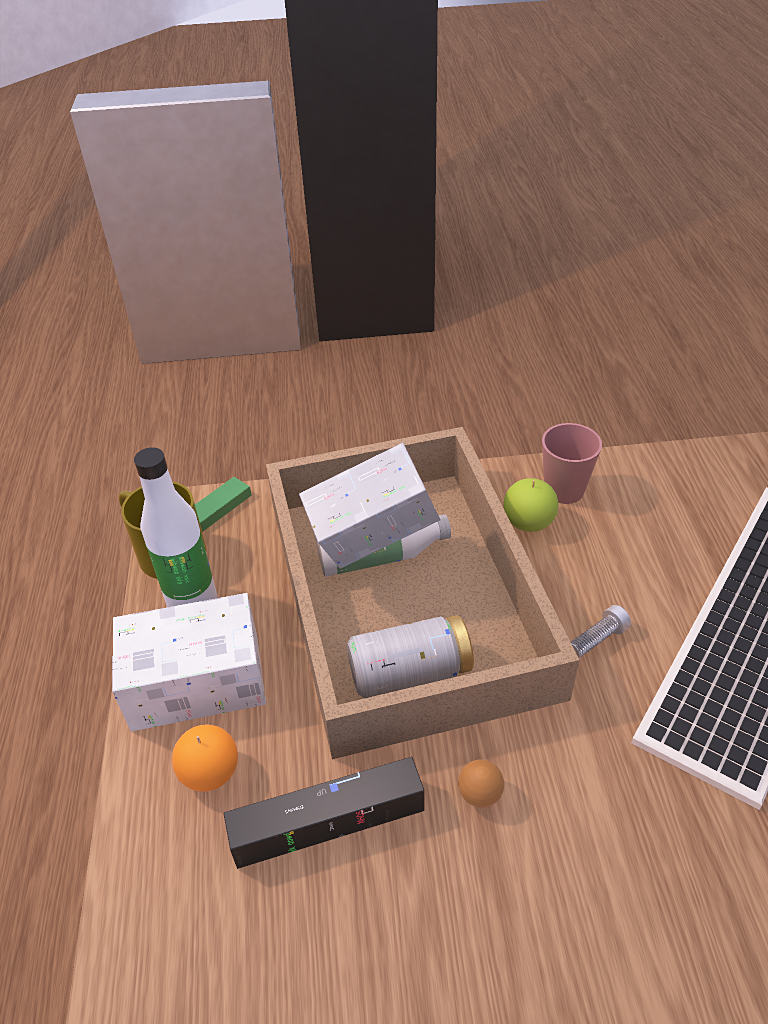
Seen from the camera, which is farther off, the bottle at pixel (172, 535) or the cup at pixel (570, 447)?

cup

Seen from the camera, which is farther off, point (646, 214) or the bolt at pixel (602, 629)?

point (646, 214)

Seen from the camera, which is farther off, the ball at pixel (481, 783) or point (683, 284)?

point (683, 284)

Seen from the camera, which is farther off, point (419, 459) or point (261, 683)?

point (419, 459)

